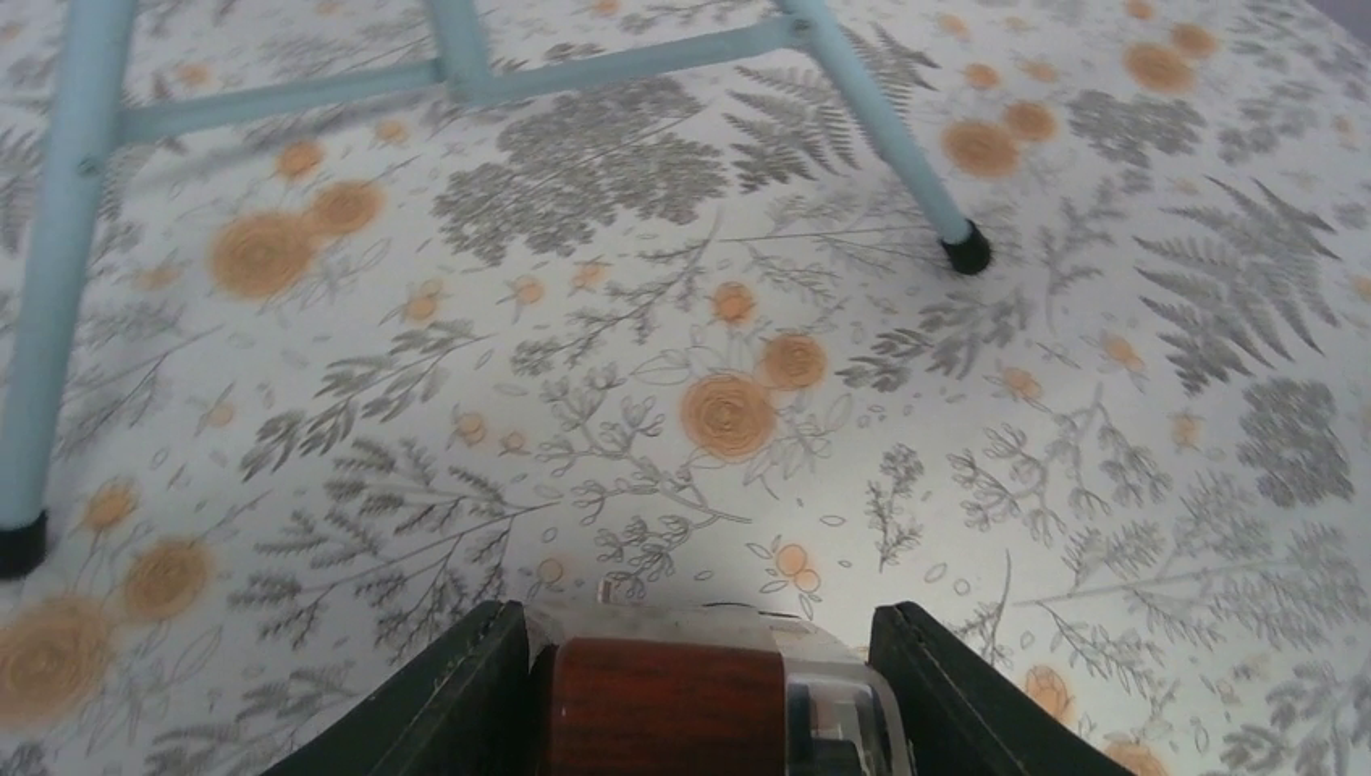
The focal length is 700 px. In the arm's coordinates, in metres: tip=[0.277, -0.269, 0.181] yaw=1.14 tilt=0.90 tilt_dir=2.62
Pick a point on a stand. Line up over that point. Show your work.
Stand: pixel (97, 128)
Spot straight below the gripper: (701, 639)
Gap right in the picture ≈ -0.155 m
Gap up in the picture ≈ 0.134 m
Picture right, in the arm's axes = (cos(yaw), sin(yaw)) = (cos(1.14), sin(1.14)) = (0.418, 0.909)
Picture up, in the arm's axes = (-sin(yaw), cos(yaw)) = (-0.909, 0.418)
Move = gap right * picture right + gap up * picture up = -0.155 * (0.418, 0.909) + 0.134 * (-0.909, 0.418) = (-0.187, -0.085) m
Target = tip + move = (0.277, -0.269) + (-0.187, -0.085) = (0.090, -0.354) m
Length of the move = sqrt((-0.187)^2 + (-0.085)^2) = 0.205 m
Lined up before moving (within 0.02 m)? 0.205 >= 0.02, so no
